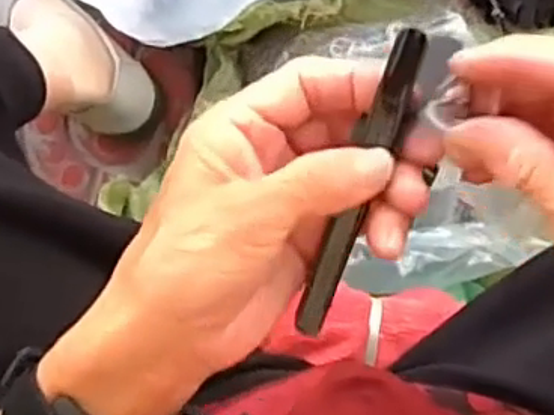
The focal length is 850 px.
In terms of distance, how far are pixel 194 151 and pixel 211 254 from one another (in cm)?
4.1

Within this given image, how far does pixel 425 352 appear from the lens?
0.483 meters

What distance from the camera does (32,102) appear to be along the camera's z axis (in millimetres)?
547

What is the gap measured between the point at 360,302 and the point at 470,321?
0.066 m

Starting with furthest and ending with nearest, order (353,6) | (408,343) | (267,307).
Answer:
1. (353,6)
2. (408,343)
3. (267,307)

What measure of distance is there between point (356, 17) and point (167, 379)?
47.1 centimetres

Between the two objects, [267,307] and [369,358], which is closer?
[267,307]

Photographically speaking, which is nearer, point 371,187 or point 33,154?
point 371,187

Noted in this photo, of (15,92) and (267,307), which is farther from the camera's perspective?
(15,92)

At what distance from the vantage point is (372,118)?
29.0 cm

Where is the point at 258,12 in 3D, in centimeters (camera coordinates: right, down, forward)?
(-1.5, -15.0, 65.9)

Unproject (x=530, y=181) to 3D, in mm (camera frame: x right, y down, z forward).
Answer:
(79, -8, 270)

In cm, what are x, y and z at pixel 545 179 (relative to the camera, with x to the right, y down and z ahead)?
(8.3, -0.9, 26.8)

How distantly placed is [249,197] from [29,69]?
0.324 metres

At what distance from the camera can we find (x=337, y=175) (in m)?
0.278

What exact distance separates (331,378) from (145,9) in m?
0.365

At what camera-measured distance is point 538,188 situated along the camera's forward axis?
0.885ft

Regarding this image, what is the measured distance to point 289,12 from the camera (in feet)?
2.163

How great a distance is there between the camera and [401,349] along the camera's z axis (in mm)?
494

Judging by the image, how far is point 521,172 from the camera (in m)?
0.271

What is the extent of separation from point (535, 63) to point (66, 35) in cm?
42.6

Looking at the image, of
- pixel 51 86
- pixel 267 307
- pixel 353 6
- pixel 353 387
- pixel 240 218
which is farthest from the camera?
pixel 353 6

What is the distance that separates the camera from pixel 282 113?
11.65 inches
